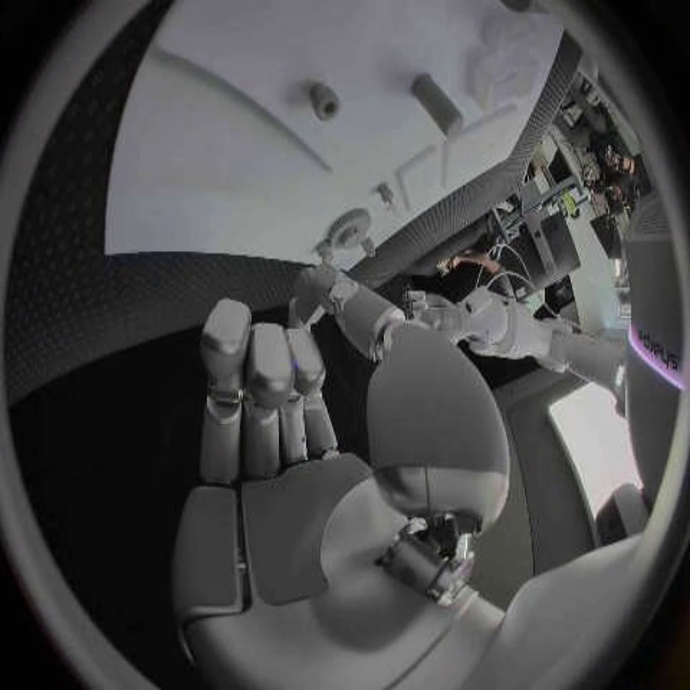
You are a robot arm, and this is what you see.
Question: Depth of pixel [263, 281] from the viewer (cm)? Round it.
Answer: Estimated at 27 cm.

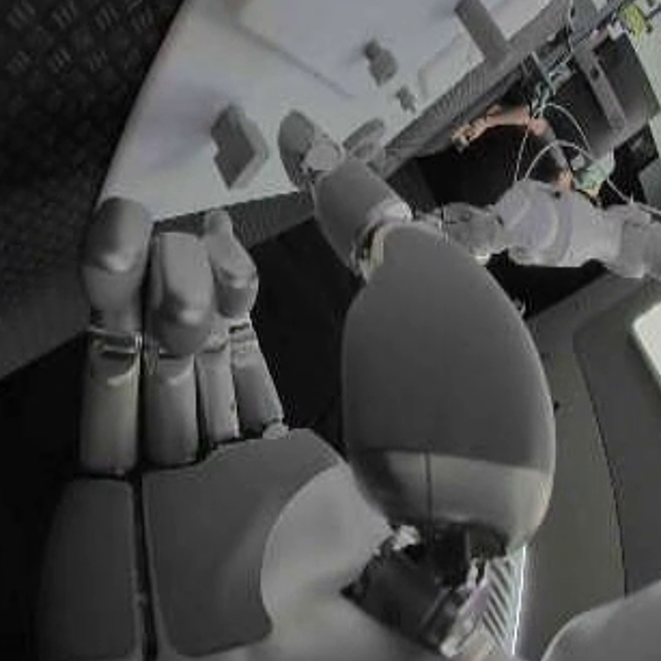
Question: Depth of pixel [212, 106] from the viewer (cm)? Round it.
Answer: Estimated at 10 cm.

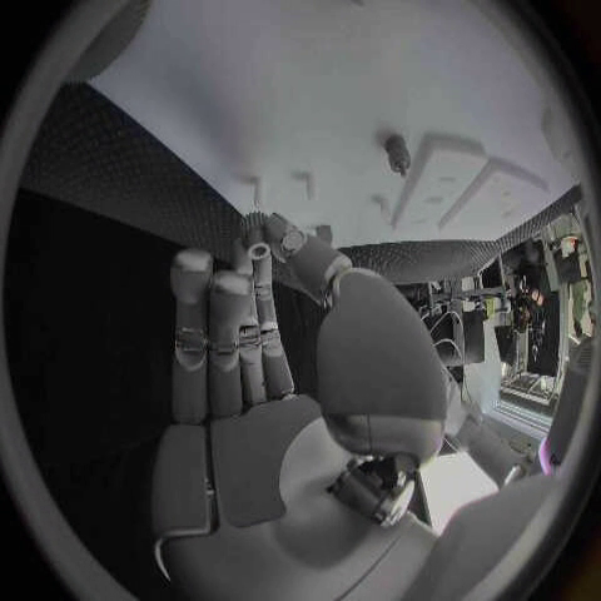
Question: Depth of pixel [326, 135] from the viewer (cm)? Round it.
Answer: Estimated at 8 cm.

